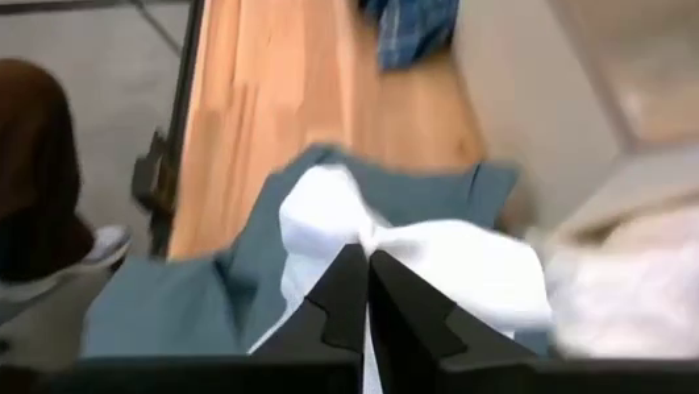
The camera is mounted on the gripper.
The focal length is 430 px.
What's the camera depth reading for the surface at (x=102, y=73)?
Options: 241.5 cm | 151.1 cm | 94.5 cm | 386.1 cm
151.1 cm

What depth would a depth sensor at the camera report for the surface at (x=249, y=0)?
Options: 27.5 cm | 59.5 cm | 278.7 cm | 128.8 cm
59.5 cm

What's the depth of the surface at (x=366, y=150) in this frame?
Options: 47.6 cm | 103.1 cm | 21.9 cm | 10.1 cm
47.6 cm

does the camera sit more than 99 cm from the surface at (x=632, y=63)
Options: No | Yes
No

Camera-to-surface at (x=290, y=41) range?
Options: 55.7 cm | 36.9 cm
55.7 cm

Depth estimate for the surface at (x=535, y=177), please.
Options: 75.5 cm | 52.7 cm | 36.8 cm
36.8 cm

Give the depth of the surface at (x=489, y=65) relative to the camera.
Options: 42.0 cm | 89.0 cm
42.0 cm

